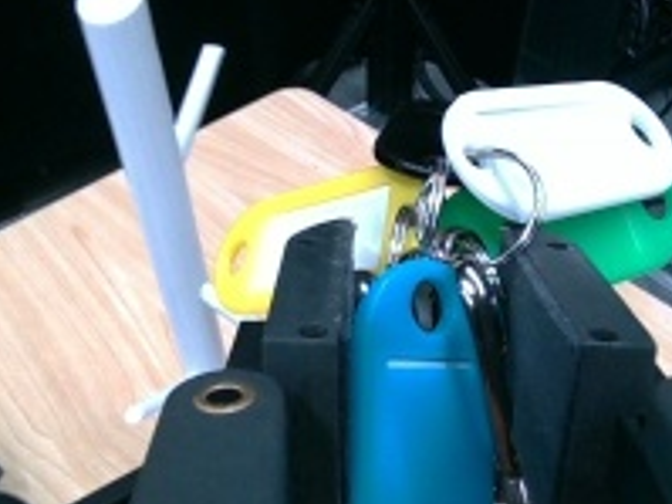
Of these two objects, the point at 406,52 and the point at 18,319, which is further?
the point at 406,52

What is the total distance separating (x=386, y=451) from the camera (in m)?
0.081

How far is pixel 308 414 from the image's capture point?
7.8cm

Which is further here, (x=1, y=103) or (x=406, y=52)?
(x=406, y=52)

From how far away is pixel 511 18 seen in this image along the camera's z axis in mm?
1572

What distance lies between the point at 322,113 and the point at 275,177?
3.56 inches

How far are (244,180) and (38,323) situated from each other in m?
0.180

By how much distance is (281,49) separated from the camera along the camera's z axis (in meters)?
1.471

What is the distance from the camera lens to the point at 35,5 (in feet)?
3.448

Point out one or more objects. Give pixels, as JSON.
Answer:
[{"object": "blue tag", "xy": [420, 478]}]

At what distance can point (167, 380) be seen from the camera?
436 millimetres

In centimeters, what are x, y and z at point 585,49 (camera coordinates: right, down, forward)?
(53.4, -43.2, 154.6)

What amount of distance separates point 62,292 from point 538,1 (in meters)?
1.319

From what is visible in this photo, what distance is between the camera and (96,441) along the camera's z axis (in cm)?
40.9

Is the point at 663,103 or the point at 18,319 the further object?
the point at 663,103

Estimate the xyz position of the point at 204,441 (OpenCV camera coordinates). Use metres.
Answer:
(-0.012, 0.017, 0.066)

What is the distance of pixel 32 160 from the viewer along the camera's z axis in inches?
45.05
